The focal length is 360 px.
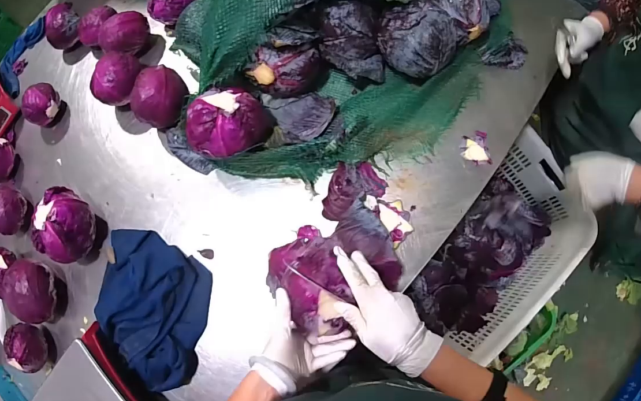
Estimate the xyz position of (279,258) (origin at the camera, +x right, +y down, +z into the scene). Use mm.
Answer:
(-63, 90, 540)

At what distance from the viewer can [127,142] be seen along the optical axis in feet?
2.012

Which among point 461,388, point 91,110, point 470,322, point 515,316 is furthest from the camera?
point 470,322

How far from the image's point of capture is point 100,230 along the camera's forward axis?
1.872 feet

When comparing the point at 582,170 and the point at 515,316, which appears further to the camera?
the point at 515,316

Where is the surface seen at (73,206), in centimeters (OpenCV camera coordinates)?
(-42.0, 0.7, 50.1)

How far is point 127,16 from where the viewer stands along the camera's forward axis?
22.56 inches

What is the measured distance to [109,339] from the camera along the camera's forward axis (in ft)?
1.661

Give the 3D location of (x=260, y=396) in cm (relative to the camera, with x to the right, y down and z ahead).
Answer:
(-7.0, 23.6, 37.6)

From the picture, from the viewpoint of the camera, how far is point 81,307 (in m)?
0.551

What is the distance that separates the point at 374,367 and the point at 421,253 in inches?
7.51

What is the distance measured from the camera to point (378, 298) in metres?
0.389

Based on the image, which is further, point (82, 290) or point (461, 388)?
point (82, 290)

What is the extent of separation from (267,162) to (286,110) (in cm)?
11.7

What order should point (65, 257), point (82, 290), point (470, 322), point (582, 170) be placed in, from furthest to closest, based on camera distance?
point (470, 322) → point (82, 290) → point (65, 257) → point (582, 170)

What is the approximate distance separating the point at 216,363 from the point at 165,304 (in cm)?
12.8

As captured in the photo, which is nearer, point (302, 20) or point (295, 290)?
point (295, 290)

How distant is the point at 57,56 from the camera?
0.687 meters

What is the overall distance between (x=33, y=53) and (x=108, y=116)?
455 mm

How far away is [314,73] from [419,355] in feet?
1.480

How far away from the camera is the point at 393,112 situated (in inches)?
22.30

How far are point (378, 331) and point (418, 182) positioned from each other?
281 mm

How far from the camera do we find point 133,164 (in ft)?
1.980
